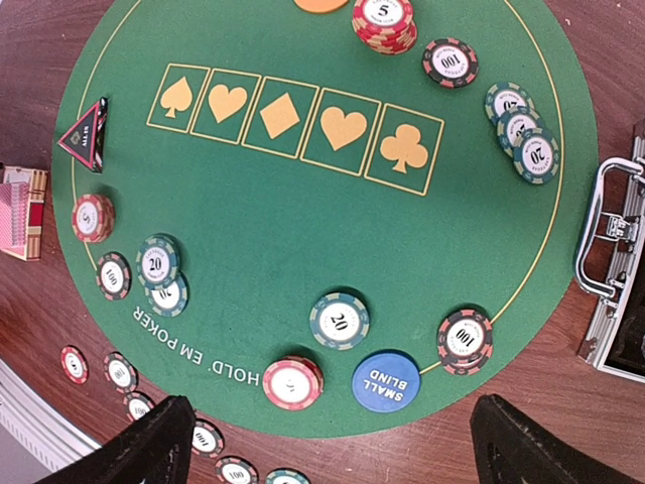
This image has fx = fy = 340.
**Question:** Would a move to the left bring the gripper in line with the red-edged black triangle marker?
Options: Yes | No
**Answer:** Yes

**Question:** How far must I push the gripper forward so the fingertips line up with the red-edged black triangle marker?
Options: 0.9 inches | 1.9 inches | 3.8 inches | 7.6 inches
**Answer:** 7.6 inches

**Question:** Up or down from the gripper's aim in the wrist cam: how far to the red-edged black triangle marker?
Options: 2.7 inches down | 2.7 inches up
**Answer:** 2.7 inches up

